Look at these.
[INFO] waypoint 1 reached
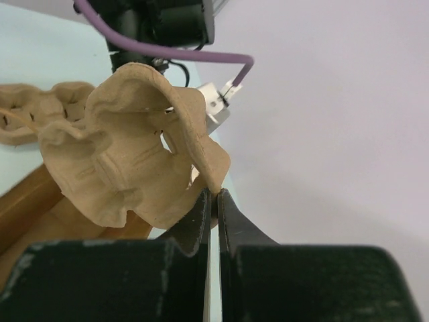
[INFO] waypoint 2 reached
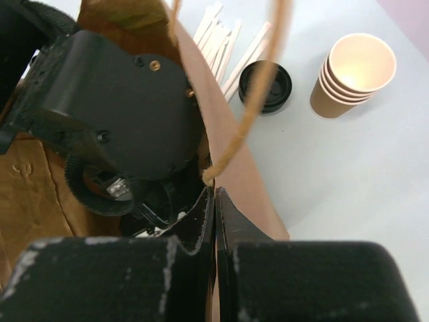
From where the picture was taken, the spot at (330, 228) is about 16.5 inches away.
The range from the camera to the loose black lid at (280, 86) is 18.2 inches.
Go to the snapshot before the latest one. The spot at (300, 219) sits 28.6 inches from the camera.
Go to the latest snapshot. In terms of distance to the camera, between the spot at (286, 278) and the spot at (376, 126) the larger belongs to the spot at (376, 126).
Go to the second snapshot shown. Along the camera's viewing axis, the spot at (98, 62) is 3.9 inches out.
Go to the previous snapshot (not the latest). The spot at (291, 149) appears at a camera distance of 28.7 inches.
